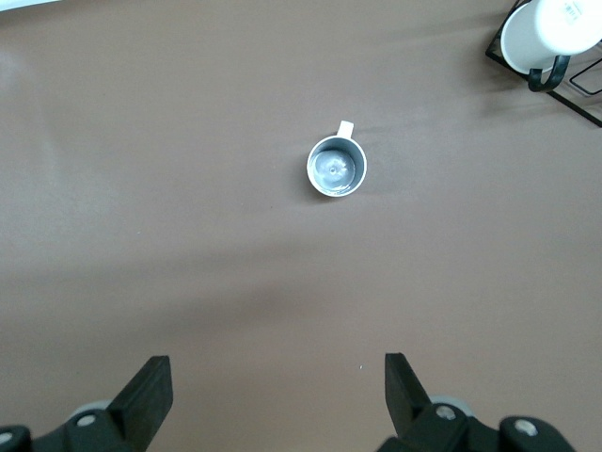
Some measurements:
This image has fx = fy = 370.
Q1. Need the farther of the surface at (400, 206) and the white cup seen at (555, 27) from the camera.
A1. The surface at (400, 206).

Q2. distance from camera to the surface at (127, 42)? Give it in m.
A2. 0.589 m.

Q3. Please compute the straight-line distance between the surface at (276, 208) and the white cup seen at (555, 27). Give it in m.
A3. 0.442 m.

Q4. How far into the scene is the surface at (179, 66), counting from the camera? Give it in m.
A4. 0.589 m.

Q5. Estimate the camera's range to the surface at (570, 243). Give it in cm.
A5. 59.4 cm.

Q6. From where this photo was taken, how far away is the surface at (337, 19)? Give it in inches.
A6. 22.6 in.

